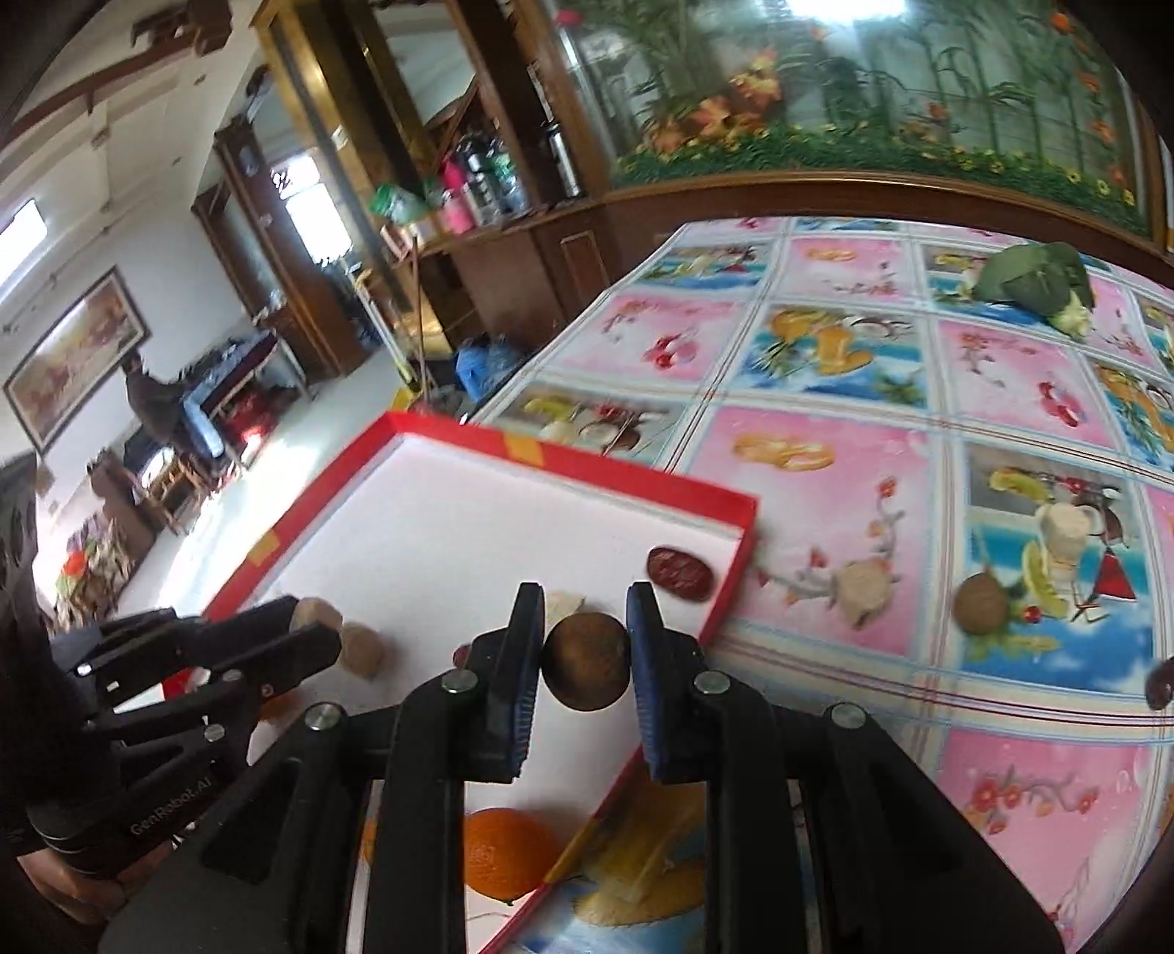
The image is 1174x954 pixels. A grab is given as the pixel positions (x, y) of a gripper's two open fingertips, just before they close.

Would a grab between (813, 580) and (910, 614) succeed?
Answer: Yes

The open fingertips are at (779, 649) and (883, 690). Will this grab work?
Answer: No

